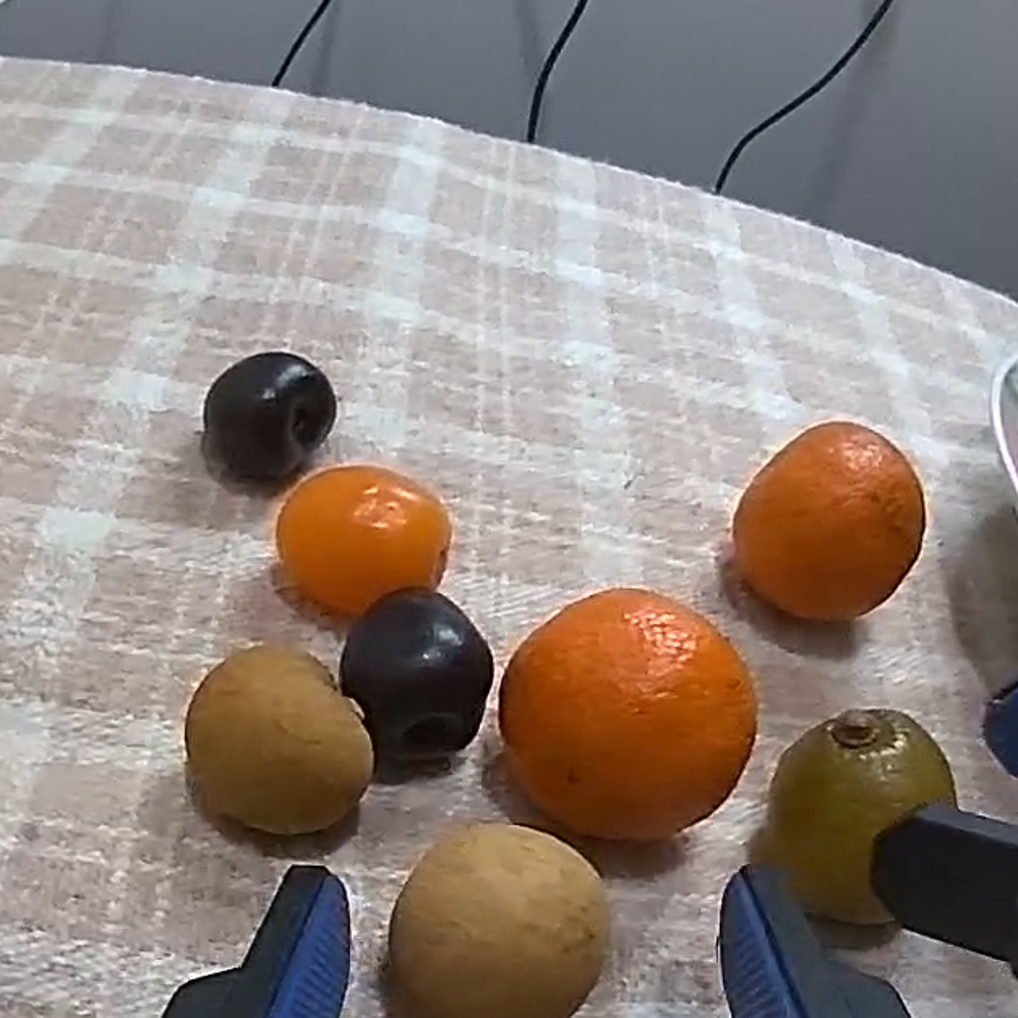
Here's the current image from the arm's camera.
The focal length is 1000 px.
Is the round orange at pixel [624, 707] narrower than 0.017 metres or not? Answer in JSON.
=> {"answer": false}
How do I get the round orange at pixel [624, 707] to the location of the tan round fruit at pixel [498, 934]? Answer in camera directions: left/right, up/down, forward/back. [m] Use signs: + is left and down and forward. Answer in JSON.
=> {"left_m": 0.016, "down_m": 0.025, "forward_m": -0.020}
